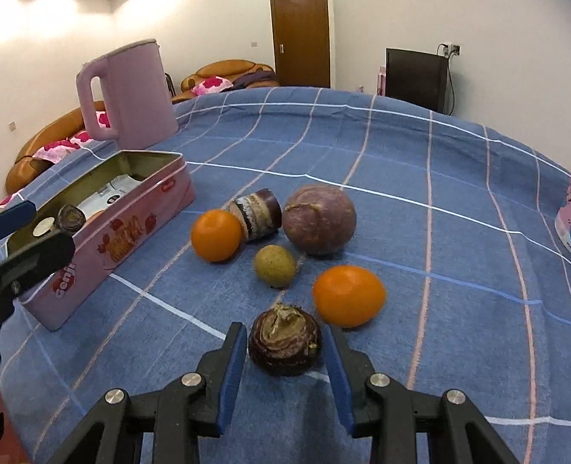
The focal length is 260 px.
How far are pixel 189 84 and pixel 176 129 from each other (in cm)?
359.8

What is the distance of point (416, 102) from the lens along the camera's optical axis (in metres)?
1.44

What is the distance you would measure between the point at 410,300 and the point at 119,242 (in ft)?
0.74

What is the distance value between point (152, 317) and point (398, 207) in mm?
222

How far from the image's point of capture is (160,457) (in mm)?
37

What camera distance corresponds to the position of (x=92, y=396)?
0.332 feet

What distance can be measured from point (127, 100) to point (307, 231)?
440 mm

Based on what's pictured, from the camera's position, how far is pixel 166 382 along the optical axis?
0.11 meters

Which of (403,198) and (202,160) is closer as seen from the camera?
(403,198)

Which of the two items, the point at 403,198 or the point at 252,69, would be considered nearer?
the point at 403,198

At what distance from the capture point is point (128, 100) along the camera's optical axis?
0.37 metres

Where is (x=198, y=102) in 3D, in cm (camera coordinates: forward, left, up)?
(48.5, 18.0, 27.8)

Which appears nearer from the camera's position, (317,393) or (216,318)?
(317,393)

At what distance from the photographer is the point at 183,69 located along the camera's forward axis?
344.0 centimetres

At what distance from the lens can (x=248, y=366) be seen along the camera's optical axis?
0.12 metres

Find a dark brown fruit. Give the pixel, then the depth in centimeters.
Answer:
(285, 344), 11.1 centimeters

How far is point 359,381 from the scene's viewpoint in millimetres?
72

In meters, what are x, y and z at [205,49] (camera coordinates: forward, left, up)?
(3.301, 1.243, 2.961)
